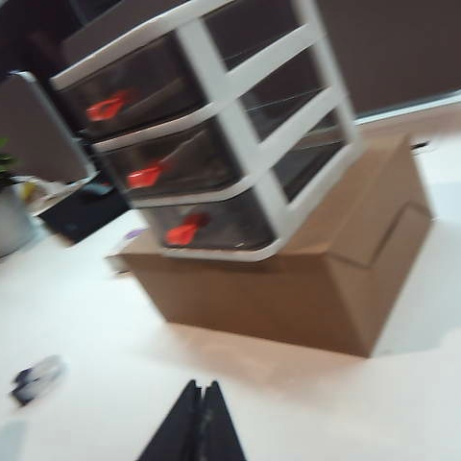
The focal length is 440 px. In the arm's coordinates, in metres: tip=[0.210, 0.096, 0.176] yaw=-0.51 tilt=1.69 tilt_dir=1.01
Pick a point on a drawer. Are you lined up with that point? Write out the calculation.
Drawer: pixel (193, 144)
Where the gripper would land if lowered straight down: below the picture
Gap right in the picture ≈ -0.020 m
Gap up in the picture ≈ 0.188 m
Picture right, in the arm's axes = (cos(yaw), sin(yaw)) = (cos(-0.51), sin(-0.51)) = (0.873, -0.488)
Picture up, in the arm's axes = (-sin(yaw), cos(yaw)) = (0.488, 0.873)
Move = gap right × picture right + gap up × picture up = -0.020 × (0.873, -0.488) + 0.188 × (0.488, 0.873) = (0.074, 0.174) m
Goal = tip + move = (0.210, 0.096) + (0.074, 0.174) = (0.284, 0.270) m
Distance to move = √(0.074² + 0.174²) = 0.189 m
Lined up (within 0.02 m)? 0.189 ≥ 0.02, so no
